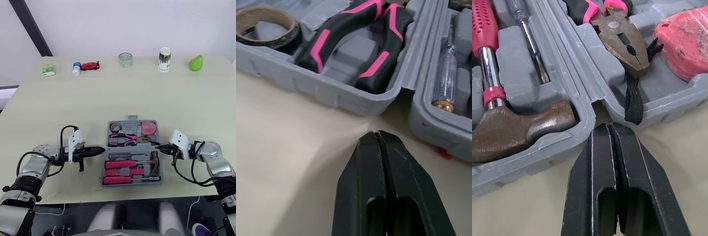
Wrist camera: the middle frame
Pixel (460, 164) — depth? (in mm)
I'd say 98 mm.
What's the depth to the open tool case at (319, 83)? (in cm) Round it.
Roughly 10 cm.
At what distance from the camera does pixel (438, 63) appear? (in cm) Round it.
Somewhere near 13 cm.
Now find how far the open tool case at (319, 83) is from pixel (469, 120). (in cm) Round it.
Roughly 8 cm in a straight line.
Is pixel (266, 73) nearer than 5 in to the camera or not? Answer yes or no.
yes
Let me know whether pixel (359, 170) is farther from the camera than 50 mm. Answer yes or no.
yes
